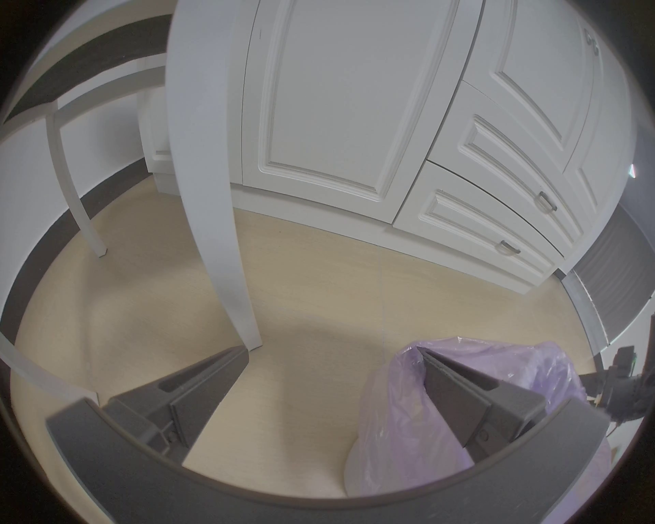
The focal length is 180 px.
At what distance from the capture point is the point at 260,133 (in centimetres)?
31.7

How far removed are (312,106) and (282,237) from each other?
0.304m

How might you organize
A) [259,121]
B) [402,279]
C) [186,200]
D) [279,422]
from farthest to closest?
[402,279], [259,121], [279,422], [186,200]

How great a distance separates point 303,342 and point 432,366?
244 millimetres

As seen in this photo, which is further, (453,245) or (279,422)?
(453,245)

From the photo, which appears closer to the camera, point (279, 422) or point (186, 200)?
point (186, 200)

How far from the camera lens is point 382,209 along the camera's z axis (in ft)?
1.350

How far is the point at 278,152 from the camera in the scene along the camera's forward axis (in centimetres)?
34.7

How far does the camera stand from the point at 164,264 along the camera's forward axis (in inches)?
11.88

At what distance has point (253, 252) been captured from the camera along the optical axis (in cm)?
38.8

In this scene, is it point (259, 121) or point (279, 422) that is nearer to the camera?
point (279, 422)

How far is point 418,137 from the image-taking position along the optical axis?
27.9 centimetres

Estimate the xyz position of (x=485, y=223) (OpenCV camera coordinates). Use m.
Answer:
(0.427, -0.105, 0.370)

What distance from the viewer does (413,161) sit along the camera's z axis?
0.315 m

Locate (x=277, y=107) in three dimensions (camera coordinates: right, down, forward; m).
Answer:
(-0.100, -0.311, 0.277)

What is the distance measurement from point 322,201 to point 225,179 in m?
0.366

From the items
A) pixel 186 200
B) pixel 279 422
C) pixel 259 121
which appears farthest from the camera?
pixel 259 121

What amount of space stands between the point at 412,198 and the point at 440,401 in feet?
1.338

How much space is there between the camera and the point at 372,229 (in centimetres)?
46.7

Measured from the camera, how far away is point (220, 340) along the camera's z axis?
24.5cm

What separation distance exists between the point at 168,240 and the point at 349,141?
0.480 m

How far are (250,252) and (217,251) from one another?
30.7cm

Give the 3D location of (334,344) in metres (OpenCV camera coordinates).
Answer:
(0.012, 0.140, 0.290)
